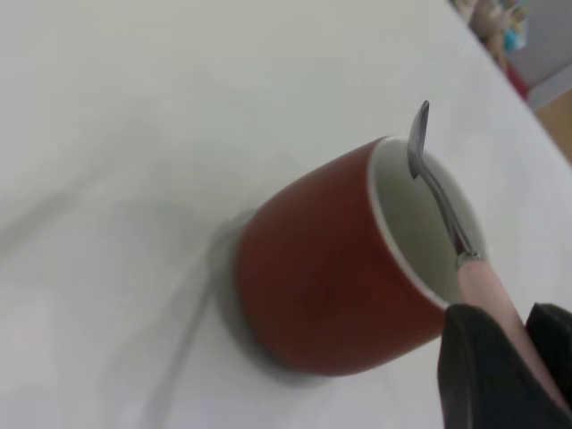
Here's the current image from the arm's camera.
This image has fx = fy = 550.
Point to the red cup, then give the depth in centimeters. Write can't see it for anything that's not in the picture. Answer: <331, 268>, 20 cm
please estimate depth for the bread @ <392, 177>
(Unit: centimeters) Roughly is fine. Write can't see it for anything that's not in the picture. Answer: can't see it
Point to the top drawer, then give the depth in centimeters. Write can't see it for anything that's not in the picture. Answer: can't see it
